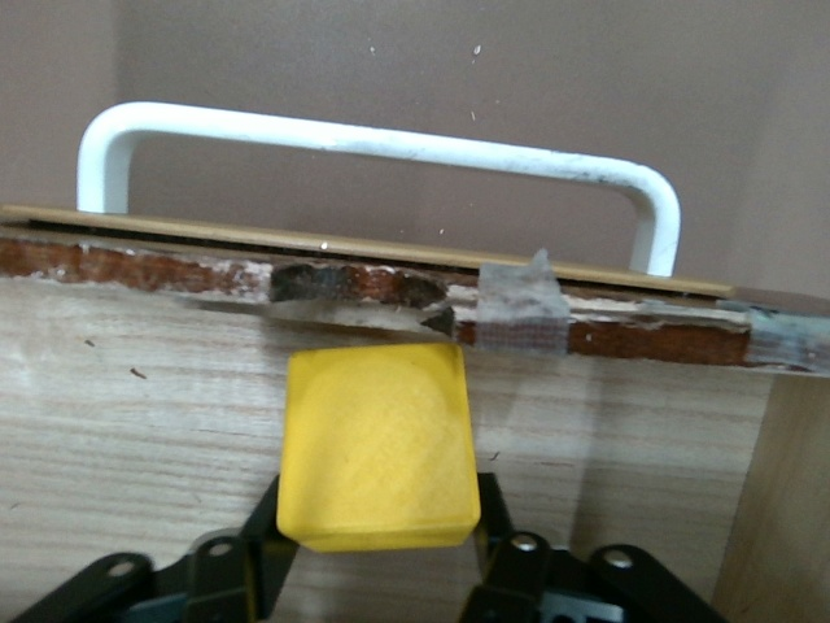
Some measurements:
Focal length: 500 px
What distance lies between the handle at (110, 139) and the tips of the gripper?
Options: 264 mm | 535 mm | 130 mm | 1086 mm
130 mm

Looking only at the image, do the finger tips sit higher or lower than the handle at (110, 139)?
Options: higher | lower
lower

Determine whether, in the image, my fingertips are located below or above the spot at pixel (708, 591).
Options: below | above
above

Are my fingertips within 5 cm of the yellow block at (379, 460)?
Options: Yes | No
Yes

